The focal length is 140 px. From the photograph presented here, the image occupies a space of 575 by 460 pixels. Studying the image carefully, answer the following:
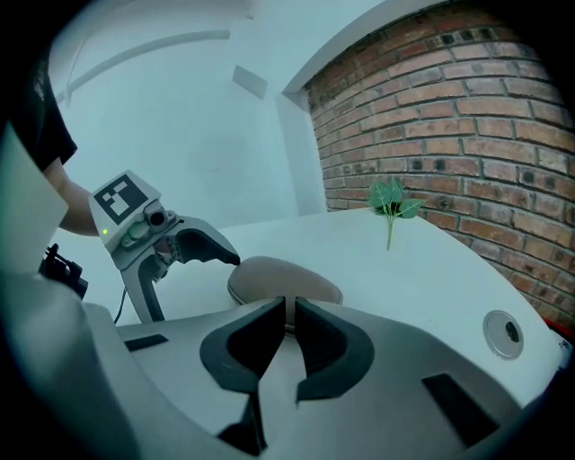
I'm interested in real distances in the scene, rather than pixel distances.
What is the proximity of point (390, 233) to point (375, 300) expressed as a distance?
204 mm

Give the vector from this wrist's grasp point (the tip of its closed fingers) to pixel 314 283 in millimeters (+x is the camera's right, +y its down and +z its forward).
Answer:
(33, 3, 30)

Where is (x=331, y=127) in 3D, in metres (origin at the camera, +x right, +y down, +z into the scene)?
(0.214, -0.524, 0.577)

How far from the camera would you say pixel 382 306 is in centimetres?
13.1

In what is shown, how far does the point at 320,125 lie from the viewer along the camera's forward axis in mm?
631

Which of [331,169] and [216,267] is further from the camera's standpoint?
[331,169]

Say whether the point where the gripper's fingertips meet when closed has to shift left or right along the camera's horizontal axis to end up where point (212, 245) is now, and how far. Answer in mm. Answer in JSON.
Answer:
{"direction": "left", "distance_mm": 101}

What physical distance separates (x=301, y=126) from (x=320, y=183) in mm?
357

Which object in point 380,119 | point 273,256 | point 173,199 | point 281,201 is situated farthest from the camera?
point 281,201

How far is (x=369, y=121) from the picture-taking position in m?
0.41

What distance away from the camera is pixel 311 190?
785 millimetres

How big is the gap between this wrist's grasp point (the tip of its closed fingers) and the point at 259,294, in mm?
46

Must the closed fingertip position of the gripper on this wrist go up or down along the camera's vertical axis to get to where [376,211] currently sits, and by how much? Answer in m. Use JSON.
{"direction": "up", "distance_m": 0.115}

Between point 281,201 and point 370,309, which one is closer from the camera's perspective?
point 370,309

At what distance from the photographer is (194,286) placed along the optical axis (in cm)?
24.1

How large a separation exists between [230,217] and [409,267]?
31.09 inches

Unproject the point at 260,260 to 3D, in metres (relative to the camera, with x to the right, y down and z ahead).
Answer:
(-0.038, 0.041, 0.181)

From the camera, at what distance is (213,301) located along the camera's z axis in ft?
0.64

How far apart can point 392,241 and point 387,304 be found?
16.7cm

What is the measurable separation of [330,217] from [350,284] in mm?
313

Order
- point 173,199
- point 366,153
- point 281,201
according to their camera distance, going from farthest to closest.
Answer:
point 281,201, point 173,199, point 366,153

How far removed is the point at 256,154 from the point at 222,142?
0.666ft

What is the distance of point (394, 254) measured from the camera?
20.9cm

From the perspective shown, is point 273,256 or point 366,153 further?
point 366,153

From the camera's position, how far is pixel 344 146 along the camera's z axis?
565 millimetres

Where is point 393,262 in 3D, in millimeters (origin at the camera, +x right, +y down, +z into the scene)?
(175, 55, 192)

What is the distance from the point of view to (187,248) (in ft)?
0.58
